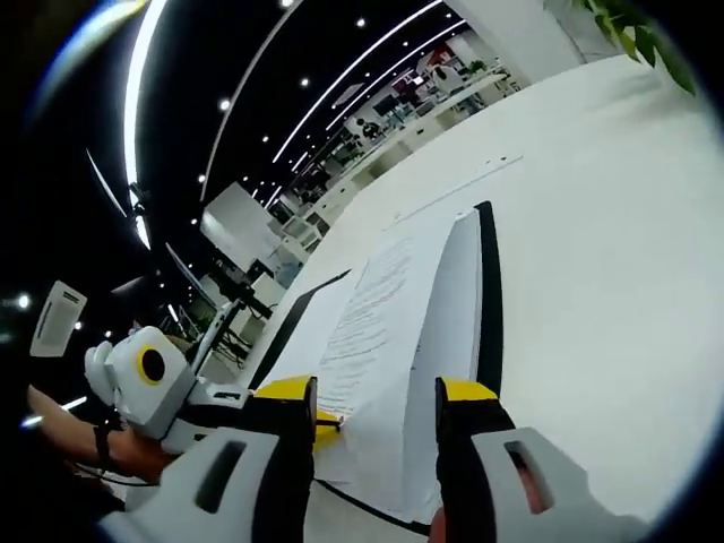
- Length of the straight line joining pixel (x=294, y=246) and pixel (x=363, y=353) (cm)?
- 355.0 centimeters.
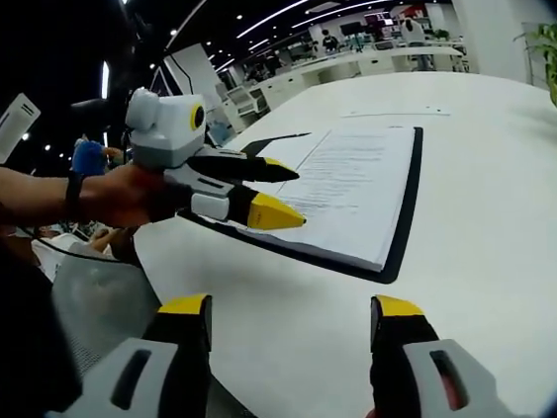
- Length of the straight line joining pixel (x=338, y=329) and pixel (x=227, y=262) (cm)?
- 17.6 centimeters.
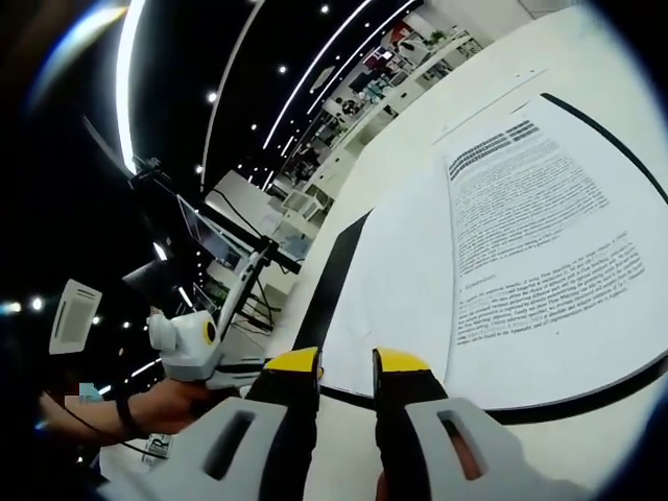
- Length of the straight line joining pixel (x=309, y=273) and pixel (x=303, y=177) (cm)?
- 477.5 centimeters.
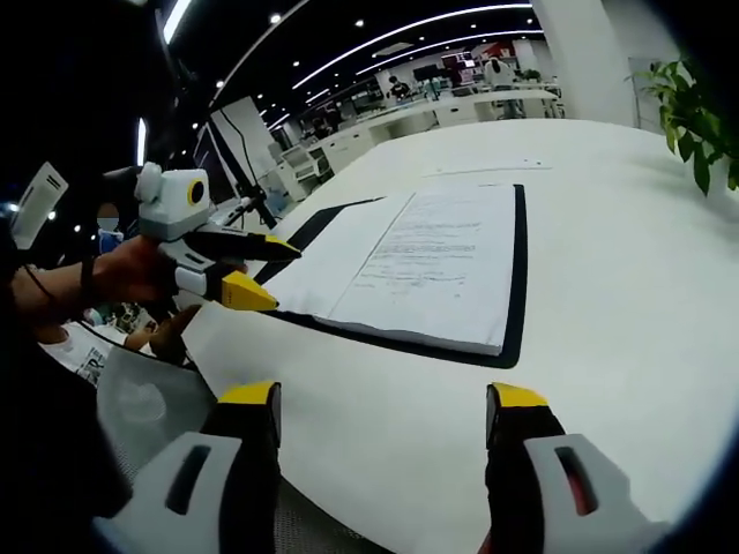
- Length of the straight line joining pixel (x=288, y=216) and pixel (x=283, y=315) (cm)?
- 48.1 centimeters.
